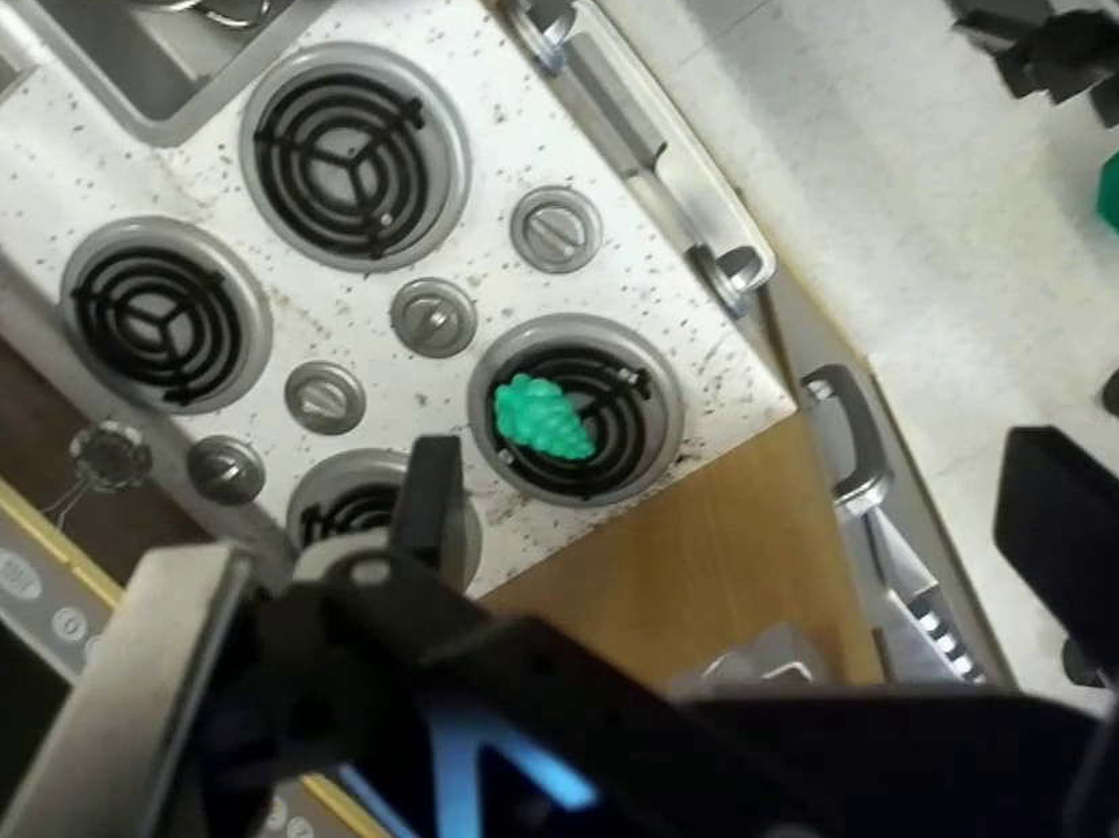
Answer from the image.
Would the bumpy green toy take up more room on the table than the burner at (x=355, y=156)? No.
Reading the scene right to left like a line of text, which comes first, the bumpy green toy or the burner? The bumpy green toy.
If sunlight bounced off a mirror at the burner and landed on the bumpy green toy, which way in the frame would the reflected light travel, right or left? Right.
Which of the burner or the bumpy green toy would need the larger backdrop to be photographed in full? The burner.
